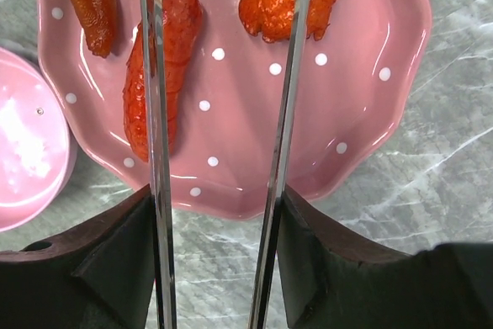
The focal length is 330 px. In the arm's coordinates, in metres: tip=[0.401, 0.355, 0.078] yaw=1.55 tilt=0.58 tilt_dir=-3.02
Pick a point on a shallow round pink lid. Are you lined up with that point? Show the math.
Shallow round pink lid: pixel (15, 157)
Going straight down, the gripper lands at: (230, 151)
Offset right in the picture ≈ -0.140 m
Offset up in the picture ≈ -0.008 m
Picture right, in the arm's axes = (cos(yaw), sin(yaw)) = (cos(1.55), sin(1.55)) = (0.021, 1.000)
Picture up, in the arm's axes = (-sin(yaw), cos(yaw)) = (-1.000, 0.021)
Move = offset right × picture right + offset up × picture up = -0.140 × (0.021, 1.000) + (-0.008) × (-1.000, 0.021) = (0.005, -0.140) m
Goal = tip + move = (0.401, 0.355) + (0.005, -0.140) = (0.406, 0.215) m
Distance to move = √(0.005² + (-0.140)²) = 0.140 m
Lined up (within 0.02 m)? 0.140 ≥ 0.02, so no
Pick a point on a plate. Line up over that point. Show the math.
Plate: pixel (357, 73)
Going straight down, the gripper lands at: (230, 151)
Offset right in the picture ≈ 0.068 m
Offset up in the picture ≈ 0.046 m
Picture right, in the arm's axes = (cos(yaw), sin(yaw)) = (cos(1.55), sin(1.55)) = (0.021, 1.000)
Picture up, in the arm's axes = (-sin(yaw), cos(yaw)) = (-1.000, 0.021)
Move = offset right × picture right + offset up × picture up = 0.068 × (0.021, 1.000) + 0.046 × (-1.000, 0.021) = (-0.045, 0.069) m
Goal = tip + move = (0.401, 0.355) + (-0.045, 0.069) = (0.356, 0.424) m
Distance to move = √((-0.045)² + 0.069²) = 0.082 m
Lined up before the move (within 0.02 m)? 0.082 ≥ 0.02, so no
